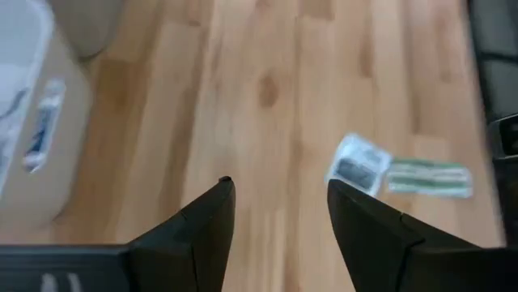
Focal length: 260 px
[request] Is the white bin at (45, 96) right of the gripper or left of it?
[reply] left
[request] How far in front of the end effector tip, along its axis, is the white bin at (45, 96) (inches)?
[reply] 1.9 inches
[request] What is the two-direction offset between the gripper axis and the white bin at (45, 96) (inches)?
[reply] left: 5.1 inches, then up: 1.3 inches
